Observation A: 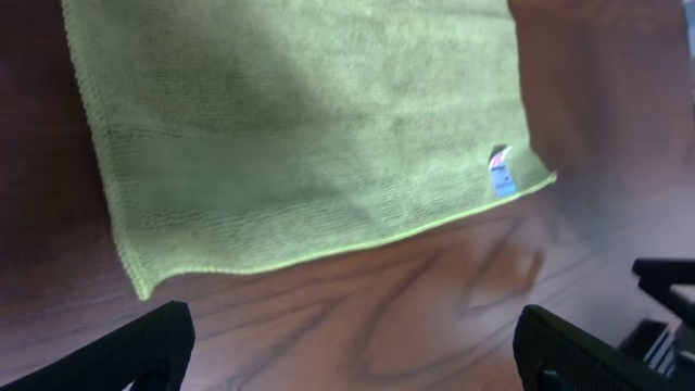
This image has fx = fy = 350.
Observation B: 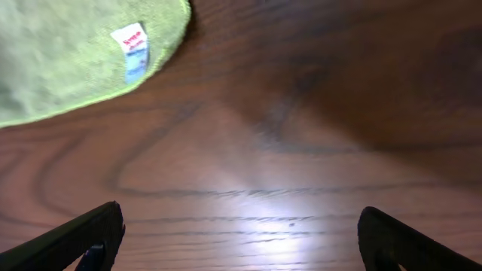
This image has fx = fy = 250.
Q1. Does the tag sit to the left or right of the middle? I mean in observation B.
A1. left

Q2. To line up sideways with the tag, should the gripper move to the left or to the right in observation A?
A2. right

